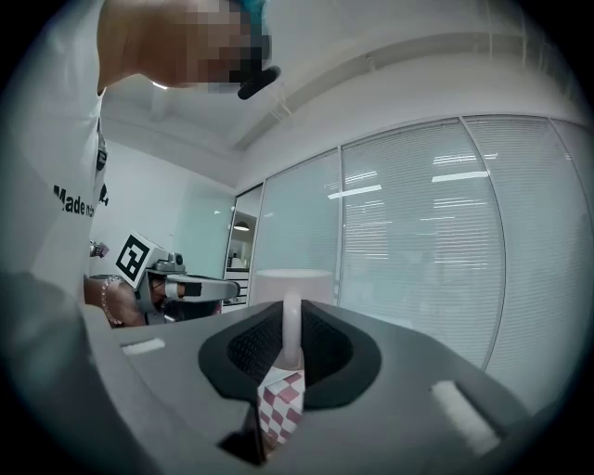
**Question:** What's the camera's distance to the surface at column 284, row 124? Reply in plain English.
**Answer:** 2.18 m.

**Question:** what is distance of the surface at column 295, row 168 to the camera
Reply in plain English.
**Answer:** About 1.70 m.

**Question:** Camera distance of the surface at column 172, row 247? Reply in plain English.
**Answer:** Depth: 1.92 m.

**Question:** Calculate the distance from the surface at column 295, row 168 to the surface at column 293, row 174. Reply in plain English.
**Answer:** Looks like 0.10 m.

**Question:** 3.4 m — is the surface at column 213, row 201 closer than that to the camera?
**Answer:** yes

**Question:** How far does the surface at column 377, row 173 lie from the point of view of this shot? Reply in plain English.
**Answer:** Somewhere near 1.03 m.

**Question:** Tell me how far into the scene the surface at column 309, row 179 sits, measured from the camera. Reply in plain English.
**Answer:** Roughly 1.51 m from the viewpoint.

